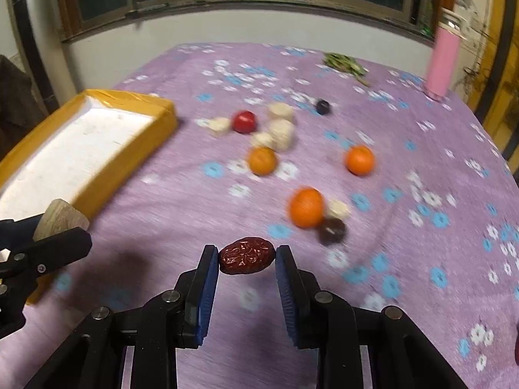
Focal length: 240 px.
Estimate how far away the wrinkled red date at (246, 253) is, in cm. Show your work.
Actual size ≈ 1.9 cm
Opposite edges: (246, 237), (248, 273)
Apparent size = √((248 − 246)² + (273 − 237)²) = 36 px
Distance = focal length × actual size ÷ apparent size = 240 × 1.9 ÷ 36 = 12.7 cm
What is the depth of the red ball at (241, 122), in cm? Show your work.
Actual size ≈ 3.0 cm
Opposite edges: (232, 122), (256, 122)
Apparent size = 256 − 232 = 24 px
Distance = focal length × actual size ÷ apparent size = 240 × 3.0 ÷ 24 = 30.0 cm
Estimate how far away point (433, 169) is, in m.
0.252
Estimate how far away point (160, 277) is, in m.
0.179
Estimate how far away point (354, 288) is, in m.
0.165
